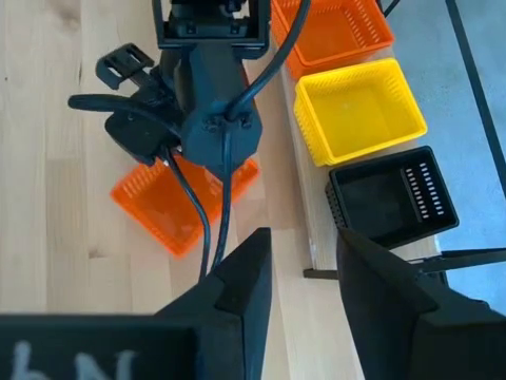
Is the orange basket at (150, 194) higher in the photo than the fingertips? yes
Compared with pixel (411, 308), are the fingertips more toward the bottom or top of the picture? top
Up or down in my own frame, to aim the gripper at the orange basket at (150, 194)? down
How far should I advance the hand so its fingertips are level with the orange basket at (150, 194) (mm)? roughly 329 mm
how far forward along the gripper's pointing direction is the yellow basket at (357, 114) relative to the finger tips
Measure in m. roughly 0.410 m
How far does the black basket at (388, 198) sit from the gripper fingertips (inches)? roughly 16.4 in
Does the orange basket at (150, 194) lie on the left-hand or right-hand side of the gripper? left
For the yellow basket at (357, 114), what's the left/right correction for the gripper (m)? 0.124 m to the right
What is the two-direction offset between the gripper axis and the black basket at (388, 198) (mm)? 166 mm to the right, 129 mm down
